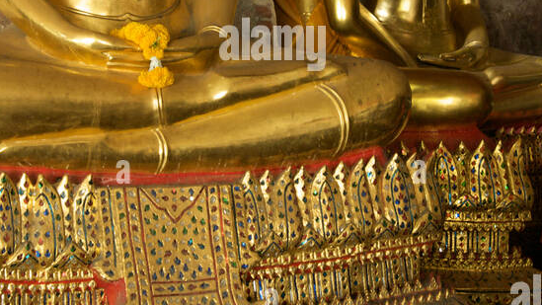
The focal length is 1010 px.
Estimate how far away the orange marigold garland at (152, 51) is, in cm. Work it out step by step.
Edges: (134, 21), (164, 88)
Actual size: about 19.8 cm
Apparent size = sqrt((164 - 134)^2 + (88 - 21)^2) = 73 px
Distance from the camera = focal length * actual size / apparent size = 1010 * 19.8 / 73 = 273.9 cm
